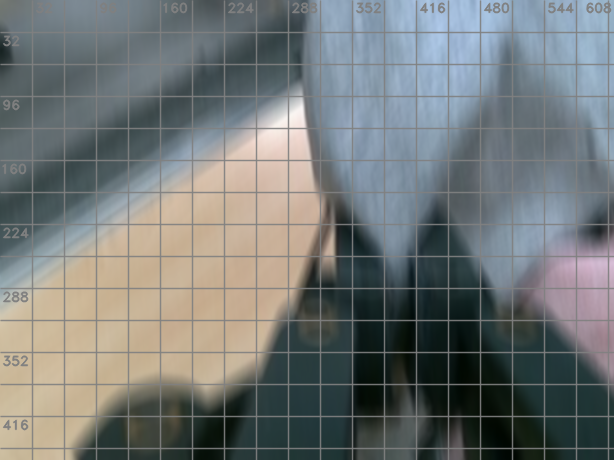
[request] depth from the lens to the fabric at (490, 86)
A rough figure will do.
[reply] approximately 0.10 m
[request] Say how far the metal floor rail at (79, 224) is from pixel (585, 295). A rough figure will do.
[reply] approximately 1.18 m
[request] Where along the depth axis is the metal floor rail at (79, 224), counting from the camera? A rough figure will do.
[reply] approximately 1.15 m
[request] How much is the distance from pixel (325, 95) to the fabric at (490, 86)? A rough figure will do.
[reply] approximately 0.04 m
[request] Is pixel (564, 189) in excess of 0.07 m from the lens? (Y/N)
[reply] Y
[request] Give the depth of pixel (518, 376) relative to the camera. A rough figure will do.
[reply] approximately 0.06 m
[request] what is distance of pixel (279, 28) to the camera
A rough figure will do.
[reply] approximately 1.51 m
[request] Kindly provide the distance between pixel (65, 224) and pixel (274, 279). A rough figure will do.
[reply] approximately 0.96 m
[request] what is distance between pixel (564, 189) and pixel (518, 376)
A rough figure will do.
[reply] approximately 0.09 m
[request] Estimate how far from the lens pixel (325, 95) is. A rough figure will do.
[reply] approximately 0.09 m
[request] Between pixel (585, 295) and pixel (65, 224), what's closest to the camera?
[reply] pixel (585, 295)
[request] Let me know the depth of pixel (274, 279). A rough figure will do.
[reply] approximately 0.35 m
